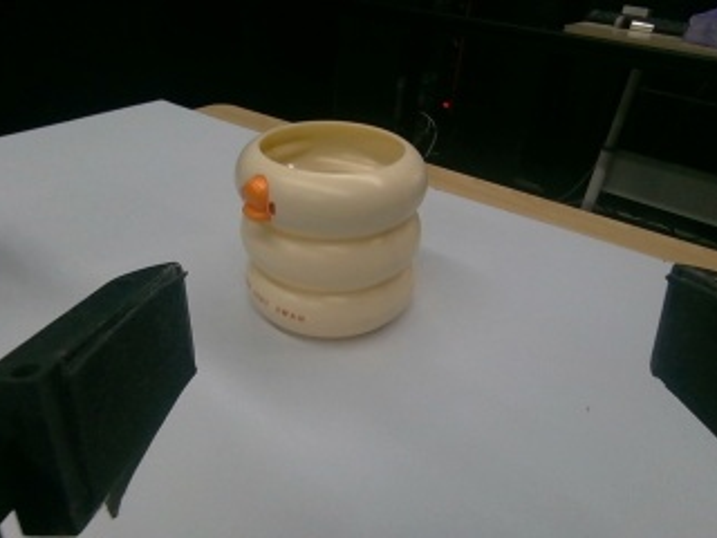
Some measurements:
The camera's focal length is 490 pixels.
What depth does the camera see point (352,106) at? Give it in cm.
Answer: ~151.0 cm
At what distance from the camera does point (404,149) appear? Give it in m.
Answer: ~0.257 m
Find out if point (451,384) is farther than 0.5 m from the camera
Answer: No
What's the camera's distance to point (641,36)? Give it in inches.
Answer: ~40.1 in
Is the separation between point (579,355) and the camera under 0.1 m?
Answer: No
